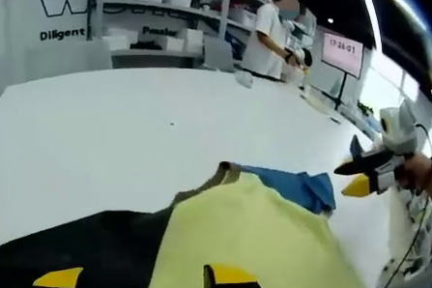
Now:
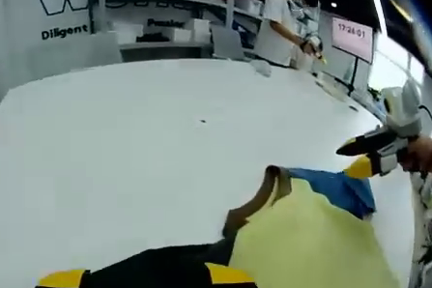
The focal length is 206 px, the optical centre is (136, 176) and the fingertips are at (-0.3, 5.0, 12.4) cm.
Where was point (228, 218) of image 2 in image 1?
[175, 198]
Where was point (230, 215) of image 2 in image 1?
[178, 195]
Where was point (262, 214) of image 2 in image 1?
[202, 194]
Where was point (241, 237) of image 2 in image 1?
[177, 210]
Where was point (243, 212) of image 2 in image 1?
[189, 193]
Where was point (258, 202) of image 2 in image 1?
[205, 187]
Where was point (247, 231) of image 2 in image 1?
[184, 206]
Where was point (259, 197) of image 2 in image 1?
[207, 184]
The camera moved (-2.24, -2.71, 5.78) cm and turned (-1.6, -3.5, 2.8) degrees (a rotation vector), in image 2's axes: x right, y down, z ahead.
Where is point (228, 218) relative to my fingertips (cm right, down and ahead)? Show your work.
In image 1: (175, 198)
Lens distortion: too large to triangulate
Depth by eye ≈ 22.2 cm
Right of the camera ≈ 10.9 cm
Down from the camera ≈ 5.0 cm
Offset = (right, down, depth) - fingertips = (10.9, 5.0, 22.2) - (-0.3, 5.0, 12.4) = (11.2, 0.0, 9.8) cm
Between the fingers? no
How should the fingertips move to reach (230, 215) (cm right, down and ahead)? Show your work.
In image 1: (178, 195)
Lens distortion: too large to triangulate
Depth by eye ≈ 22.5 cm
Right of the camera ≈ 11.2 cm
Down from the camera ≈ 4.6 cm
Offset = (right, down, depth) - fingertips = (11.2, 4.6, 22.5) - (-0.3, 5.0, 12.4) = (11.5, -0.4, 10.1) cm
Between the fingers? no
